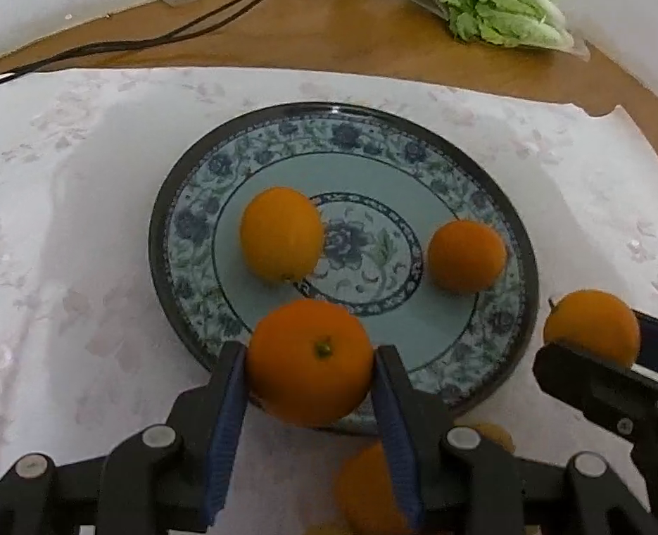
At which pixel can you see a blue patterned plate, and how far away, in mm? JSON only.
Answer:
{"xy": [198, 222], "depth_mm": 183}

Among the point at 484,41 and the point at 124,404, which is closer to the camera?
the point at 124,404

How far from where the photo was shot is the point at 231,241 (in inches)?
7.27

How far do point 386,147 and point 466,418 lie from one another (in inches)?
5.81

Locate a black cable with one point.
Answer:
(112, 44)

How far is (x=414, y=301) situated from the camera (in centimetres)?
18.6

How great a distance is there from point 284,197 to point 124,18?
0.289 m

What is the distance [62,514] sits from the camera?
60 millimetres

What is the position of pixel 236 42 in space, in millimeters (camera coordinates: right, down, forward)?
(-72, -177, 303)

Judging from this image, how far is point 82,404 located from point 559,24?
53.4cm

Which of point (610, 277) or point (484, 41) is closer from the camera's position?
point (610, 277)

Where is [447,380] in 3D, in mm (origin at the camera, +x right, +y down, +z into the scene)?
(47, 45, 162)

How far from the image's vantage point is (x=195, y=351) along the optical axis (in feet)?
0.457

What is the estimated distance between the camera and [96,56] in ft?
0.873

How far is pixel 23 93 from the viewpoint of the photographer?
0.227 metres

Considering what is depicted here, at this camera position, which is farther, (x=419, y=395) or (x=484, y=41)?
(x=484, y=41)

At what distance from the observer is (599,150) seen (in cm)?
30.0

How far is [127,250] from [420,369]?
13.5 centimetres

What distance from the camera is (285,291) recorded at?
6.97 inches
